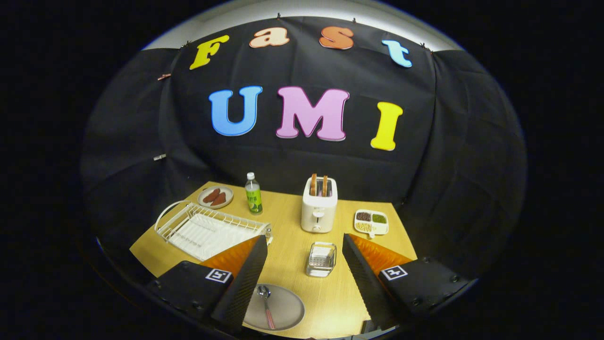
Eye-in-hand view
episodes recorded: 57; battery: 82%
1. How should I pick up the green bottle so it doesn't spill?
Grip its body and keep it upright
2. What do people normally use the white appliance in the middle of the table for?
Toasting slices of bread
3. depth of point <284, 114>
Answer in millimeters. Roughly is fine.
693 millimeters
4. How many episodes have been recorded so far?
57 episodes
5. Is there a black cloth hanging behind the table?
Yes, a black cloth hangs behind the table.
